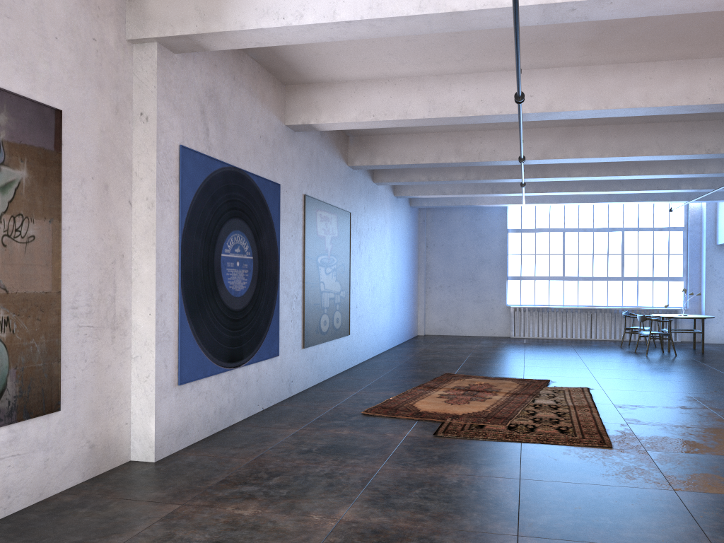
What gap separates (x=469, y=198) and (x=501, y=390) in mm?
8324

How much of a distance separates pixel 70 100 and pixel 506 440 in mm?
4645

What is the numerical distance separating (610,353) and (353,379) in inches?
254

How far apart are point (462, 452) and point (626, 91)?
4.41 meters

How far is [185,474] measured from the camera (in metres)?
4.85

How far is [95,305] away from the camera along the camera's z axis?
4.79 meters

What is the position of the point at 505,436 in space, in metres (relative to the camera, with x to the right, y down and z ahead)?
(1.14, 1.47, 6.09)

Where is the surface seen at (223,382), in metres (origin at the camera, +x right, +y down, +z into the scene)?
(-1.67, 0.99, 6.35)

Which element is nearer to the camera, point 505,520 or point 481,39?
point 505,520

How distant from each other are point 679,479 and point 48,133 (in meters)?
5.26

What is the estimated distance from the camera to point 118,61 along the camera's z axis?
16.5 feet

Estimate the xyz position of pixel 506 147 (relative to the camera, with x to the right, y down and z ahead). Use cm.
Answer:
(190, -222, 1008)

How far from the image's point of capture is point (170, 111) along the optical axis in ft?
17.6

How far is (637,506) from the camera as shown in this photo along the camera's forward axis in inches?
167

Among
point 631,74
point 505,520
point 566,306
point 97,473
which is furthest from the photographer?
point 566,306

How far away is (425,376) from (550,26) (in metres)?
5.67

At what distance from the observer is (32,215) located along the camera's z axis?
4.16 m

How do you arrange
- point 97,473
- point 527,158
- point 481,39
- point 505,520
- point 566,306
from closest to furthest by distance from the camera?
point 505,520 → point 97,473 → point 481,39 → point 527,158 → point 566,306

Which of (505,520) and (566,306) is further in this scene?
(566,306)

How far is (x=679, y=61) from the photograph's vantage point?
22.6 feet

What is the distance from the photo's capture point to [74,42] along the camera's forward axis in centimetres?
453

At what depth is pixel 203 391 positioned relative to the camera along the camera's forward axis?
5.94 m

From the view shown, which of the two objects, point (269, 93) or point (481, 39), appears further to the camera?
point (269, 93)
